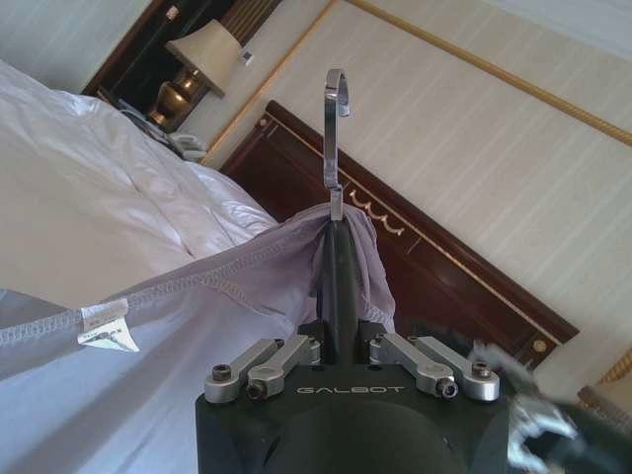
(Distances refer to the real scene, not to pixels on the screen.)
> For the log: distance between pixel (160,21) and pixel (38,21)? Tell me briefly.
Estimated: 0.86 m.
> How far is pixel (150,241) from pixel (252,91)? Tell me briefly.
Looks like 1.97 m.
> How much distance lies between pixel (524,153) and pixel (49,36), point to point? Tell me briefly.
I'd say 3.38 m.
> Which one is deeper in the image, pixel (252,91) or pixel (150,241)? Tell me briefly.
Pixel (252,91) is more distant.
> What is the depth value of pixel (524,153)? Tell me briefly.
1.81 m.
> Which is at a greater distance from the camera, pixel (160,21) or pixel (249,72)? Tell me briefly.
Pixel (160,21) is the more distant one.
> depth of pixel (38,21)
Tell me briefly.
Depth: 2.81 m.
